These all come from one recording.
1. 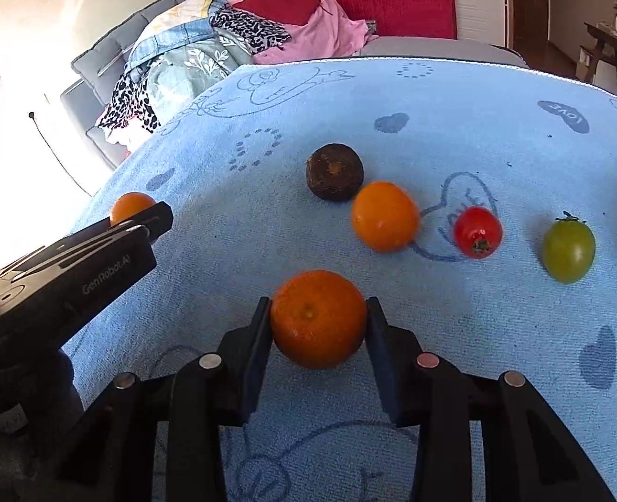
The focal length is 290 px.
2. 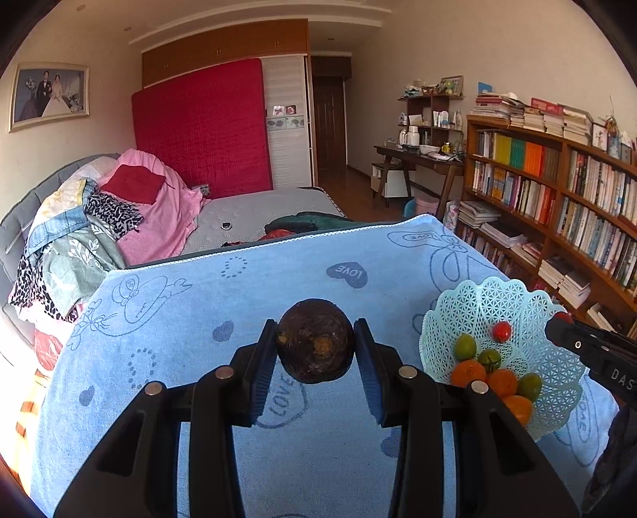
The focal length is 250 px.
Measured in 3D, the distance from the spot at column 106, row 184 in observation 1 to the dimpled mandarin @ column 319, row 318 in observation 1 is 34.2 centimetres.
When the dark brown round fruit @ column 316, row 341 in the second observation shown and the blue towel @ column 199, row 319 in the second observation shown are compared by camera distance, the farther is the blue towel.
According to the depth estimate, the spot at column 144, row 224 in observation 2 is 105.5 centimetres from the camera.
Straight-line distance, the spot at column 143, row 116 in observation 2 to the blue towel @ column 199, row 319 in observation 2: 342.7 centimetres.
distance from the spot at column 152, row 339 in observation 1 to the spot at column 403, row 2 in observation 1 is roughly 308.9 centimetres
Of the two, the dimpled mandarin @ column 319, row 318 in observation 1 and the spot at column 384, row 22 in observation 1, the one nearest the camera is the dimpled mandarin @ column 319, row 318 in observation 1.
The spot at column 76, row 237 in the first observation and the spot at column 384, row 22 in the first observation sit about 308.8 centimetres from each other.
